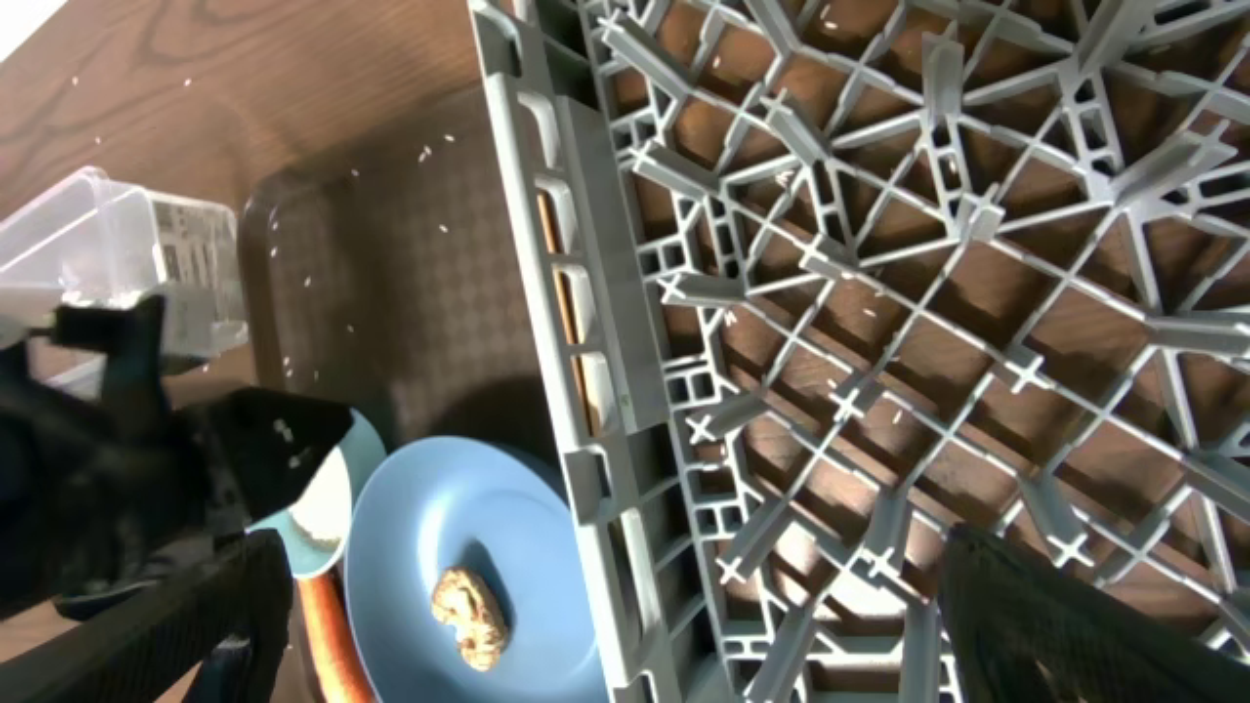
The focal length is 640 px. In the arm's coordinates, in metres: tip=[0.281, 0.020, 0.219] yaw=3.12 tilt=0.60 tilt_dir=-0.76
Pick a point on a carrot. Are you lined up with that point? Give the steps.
Carrot: pixel (340, 666)
Going straight down, the gripper lands at: (838, 407)
Gap right in the image ≈ -0.323 m
Gap up in the image ≈ -0.201 m
Image right, in the arm's axes = (cos(yaw), sin(yaw)) = (cos(3.12), sin(3.12)) = (-1.000, 0.022)
Image up, in the arm's axes = (-sin(yaw), cos(yaw)) = (-0.022, -1.000)
Move = gap right * image right + gap up * image up = -0.323 * (-1.000, 0.022) + (-0.201) * (-0.022, -1.000) = (0.327, 0.194) m
Goal = tip + move = (0.281, 0.020) + (0.327, 0.194) = (0.608, 0.214) m
Distance to move = sqrt(0.327^2 + 0.194^2) = 0.380 m
Lined up (within 0.02 m)? 0.380 >= 0.02, so no
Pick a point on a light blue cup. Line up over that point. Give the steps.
Light blue cup: pixel (309, 557)
Going straight down, the gripper lands at: (838, 407)
Gap right in the image ≈ -0.343 m
Gap up in the image ≈ -0.125 m
Image right, in the arm's axes = (cos(yaw), sin(yaw)) = (cos(3.12), sin(3.12)) = (-1.000, 0.022)
Image up, in the arm's axes = (-sin(yaw), cos(yaw)) = (-0.022, -1.000)
Move = gap right * image right + gap up * image up = -0.343 * (-1.000, 0.022) + (-0.125) * (-0.022, -1.000) = (0.346, 0.117) m
Goal = tip + move = (0.281, 0.020) + (0.346, 0.117) = (0.627, 0.137) m
Distance to move = sqrt(0.346^2 + 0.117^2) = 0.365 m
Lined up before moving (within 0.02 m)? 0.365 >= 0.02, so no
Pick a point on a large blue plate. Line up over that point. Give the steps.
Large blue plate: pixel (458, 506)
Going straight down, the gripper lands at: (838, 407)
Gap right in the image ≈ -0.223 m
Gap up in the image ≈ -0.076 m
Image right, in the arm's axes = (cos(yaw), sin(yaw)) = (cos(3.12), sin(3.12)) = (-1.000, 0.022)
Image up, in the arm's axes = (-sin(yaw), cos(yaw)) = (-0.022, -1.000)
Move = gap right * image right + gap up * image up = -0.223 * (-1.000, 0.022) + (-0.076) * (-0.022, -1.000) = (0.225, 0.071) m
Goal = tip + move = (0.281, 0.020) + (0.225, 0.071) = (0.506, 0.091) m
Distance to move = sqrt(0.225^2 + 0.071^2) = 0.236 m
Lined up before moving (within 0.02 m)? 0.236 >= 0.02, so no
